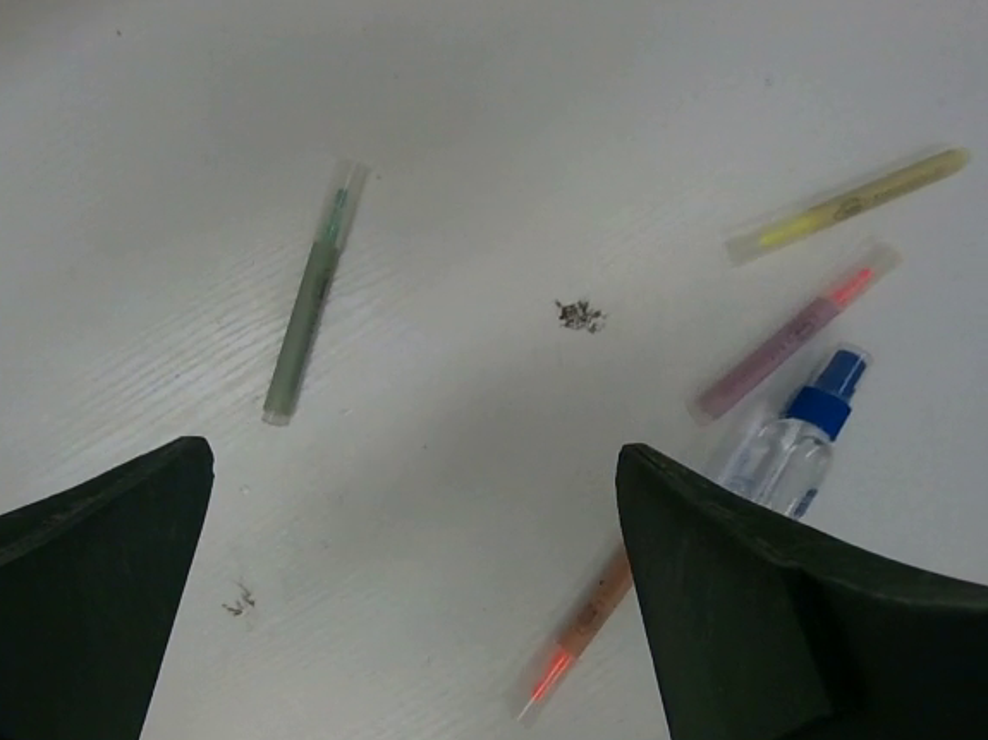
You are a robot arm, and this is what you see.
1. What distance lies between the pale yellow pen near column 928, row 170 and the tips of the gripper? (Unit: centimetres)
30.5 centimetres
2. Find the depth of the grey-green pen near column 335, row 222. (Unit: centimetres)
29.3 centimetres
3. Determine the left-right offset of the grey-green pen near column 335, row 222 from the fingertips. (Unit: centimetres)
3.8 centimetres to the left
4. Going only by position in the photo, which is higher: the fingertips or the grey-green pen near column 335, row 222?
the grey-green pen near column 335, row 222
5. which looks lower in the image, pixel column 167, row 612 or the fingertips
pixel column 167, row 612
